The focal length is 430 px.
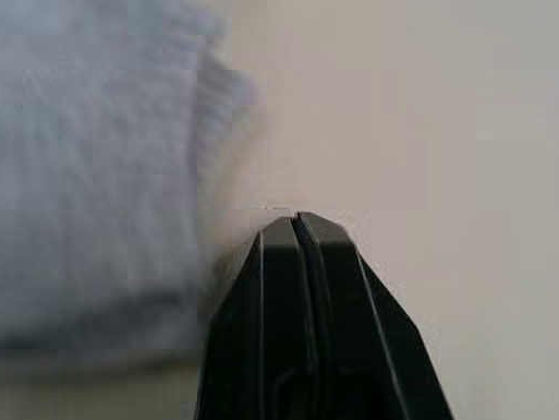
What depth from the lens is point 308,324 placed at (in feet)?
0.205

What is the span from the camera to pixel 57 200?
0.263ft

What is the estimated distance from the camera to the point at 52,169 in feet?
0.271

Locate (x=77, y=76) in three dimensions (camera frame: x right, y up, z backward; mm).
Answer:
(-45, 30, -92)

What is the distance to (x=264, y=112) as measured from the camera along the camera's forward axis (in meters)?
0.104

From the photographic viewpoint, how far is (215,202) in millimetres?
92

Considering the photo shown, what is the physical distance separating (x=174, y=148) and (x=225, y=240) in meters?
0.023

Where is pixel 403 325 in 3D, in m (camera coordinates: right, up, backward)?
(0.018, -0.017, -0.063)

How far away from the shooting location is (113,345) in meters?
0.076

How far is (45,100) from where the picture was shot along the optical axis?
88mm

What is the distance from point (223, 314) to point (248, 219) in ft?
0.114

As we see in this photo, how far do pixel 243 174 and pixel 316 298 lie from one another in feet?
0.138

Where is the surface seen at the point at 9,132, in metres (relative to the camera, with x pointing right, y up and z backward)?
(-0.055, 0.016, -0.084)

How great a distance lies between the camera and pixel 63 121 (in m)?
0.087

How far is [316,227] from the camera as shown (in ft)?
0.257

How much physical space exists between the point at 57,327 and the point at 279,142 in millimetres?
62

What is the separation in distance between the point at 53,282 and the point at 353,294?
52 mm
